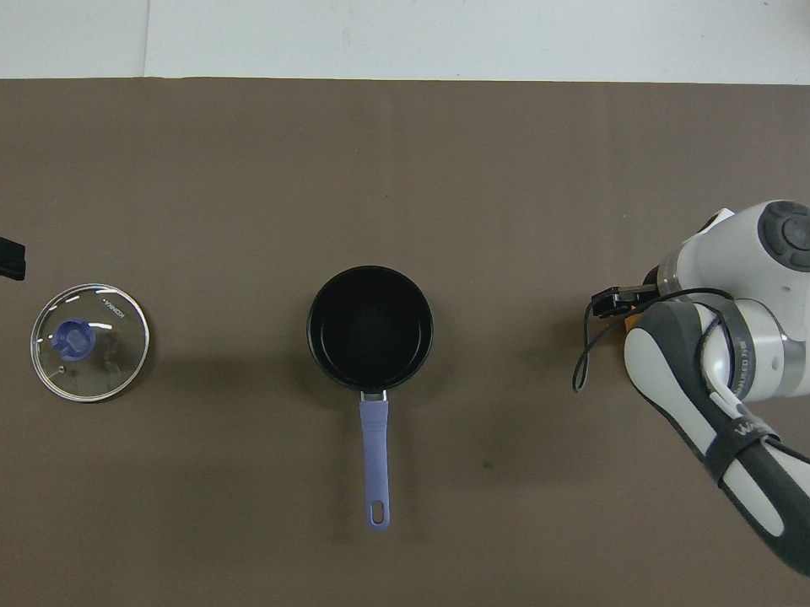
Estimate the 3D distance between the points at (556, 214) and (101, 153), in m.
0.716
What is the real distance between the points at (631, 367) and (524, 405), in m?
0.339
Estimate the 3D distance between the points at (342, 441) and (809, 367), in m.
0.577
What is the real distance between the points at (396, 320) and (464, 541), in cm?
33.5
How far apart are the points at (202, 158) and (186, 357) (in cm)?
31.2
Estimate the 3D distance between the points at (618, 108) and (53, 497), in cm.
103.7
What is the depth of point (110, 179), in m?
0.898
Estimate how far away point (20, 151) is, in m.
0.912
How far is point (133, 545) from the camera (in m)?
0.819
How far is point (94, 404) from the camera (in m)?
0.849
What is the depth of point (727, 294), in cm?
54.9
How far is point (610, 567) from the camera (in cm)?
83.0
